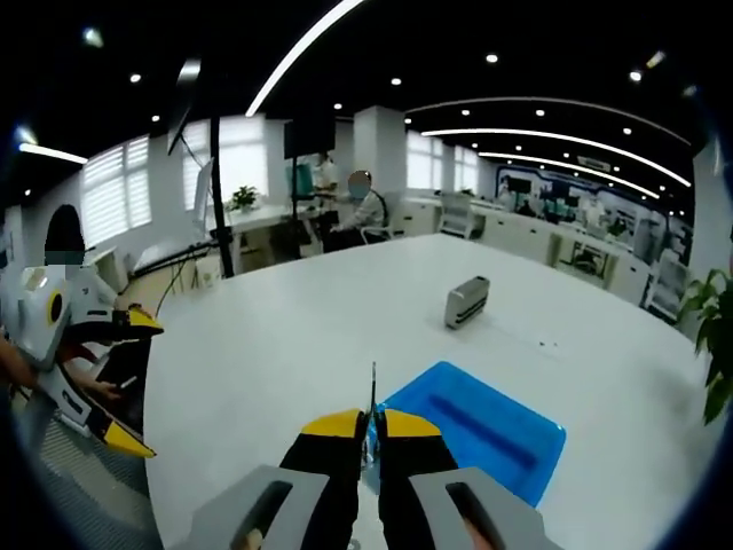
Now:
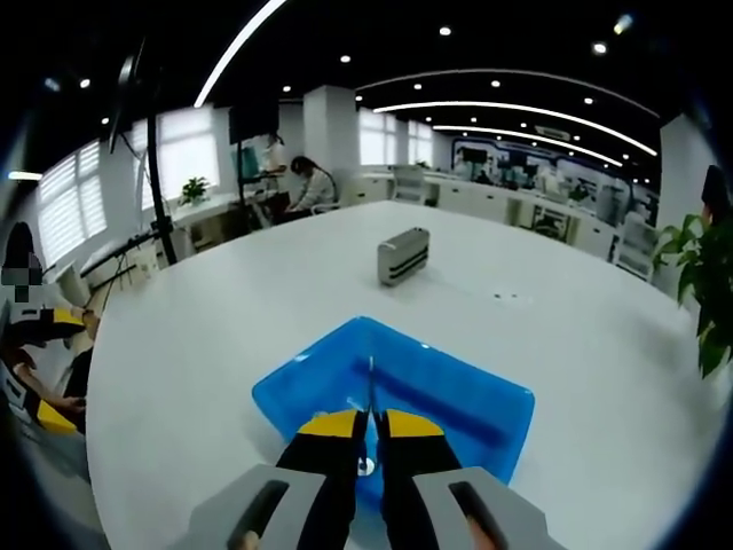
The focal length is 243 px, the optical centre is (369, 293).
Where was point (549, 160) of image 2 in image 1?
[590, 191]
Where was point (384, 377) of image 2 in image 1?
[453, 409]
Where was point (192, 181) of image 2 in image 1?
[243, 189]
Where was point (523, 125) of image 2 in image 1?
[566, 155]
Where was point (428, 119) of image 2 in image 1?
[475, 146]
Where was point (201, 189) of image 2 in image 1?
[251, 198]
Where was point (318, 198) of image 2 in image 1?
[367, 220]
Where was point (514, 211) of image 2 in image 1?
[556, 246]
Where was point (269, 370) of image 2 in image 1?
[353, 399]
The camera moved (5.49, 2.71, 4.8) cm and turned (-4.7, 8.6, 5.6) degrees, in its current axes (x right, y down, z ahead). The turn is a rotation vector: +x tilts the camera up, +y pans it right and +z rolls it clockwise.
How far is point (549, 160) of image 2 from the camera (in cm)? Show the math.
Match in image 1: (590, 191)
Lens distortion: too large to triangulate
Depth by eye ≈ 372.8 cm
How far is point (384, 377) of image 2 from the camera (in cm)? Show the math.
Match in image 1: (453, 409)
Lens distortion: too large to triangulate
Depth by eye ≈ 21.5 cm
